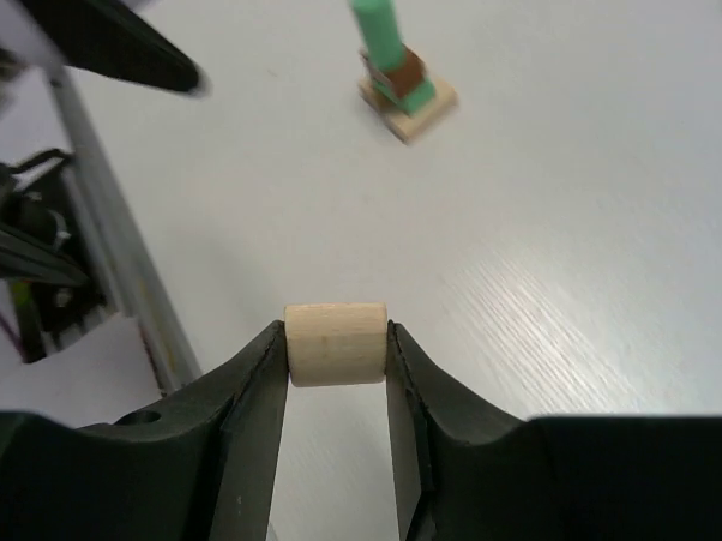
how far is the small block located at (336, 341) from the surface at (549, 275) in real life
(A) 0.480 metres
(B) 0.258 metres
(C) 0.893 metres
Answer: B
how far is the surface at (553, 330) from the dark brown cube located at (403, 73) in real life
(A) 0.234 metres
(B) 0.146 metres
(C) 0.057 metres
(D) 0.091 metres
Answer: A
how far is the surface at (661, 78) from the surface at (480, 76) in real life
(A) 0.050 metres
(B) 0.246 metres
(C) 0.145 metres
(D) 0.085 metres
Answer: C
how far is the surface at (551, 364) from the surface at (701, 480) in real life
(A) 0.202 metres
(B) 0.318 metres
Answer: B
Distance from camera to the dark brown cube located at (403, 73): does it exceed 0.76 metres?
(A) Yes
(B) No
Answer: B
